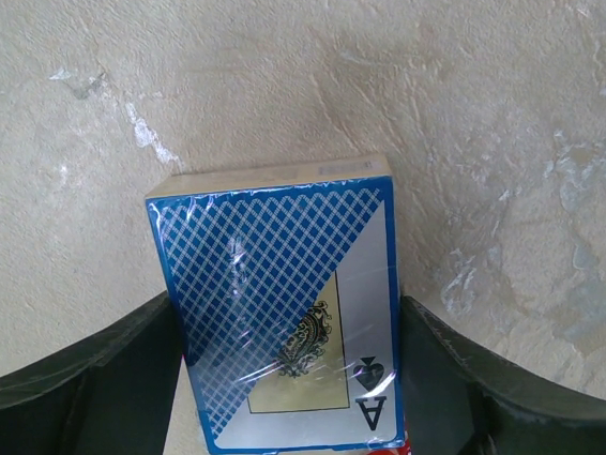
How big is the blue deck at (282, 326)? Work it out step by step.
True size ≈ 8.9 cm
Edges: (266, 167), (296, 451)
Size in pixels = √((296 - 266)² + (451 - 167)²) = 286 px
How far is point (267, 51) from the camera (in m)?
0.13
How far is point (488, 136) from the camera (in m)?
0.13
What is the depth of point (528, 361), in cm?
16.0
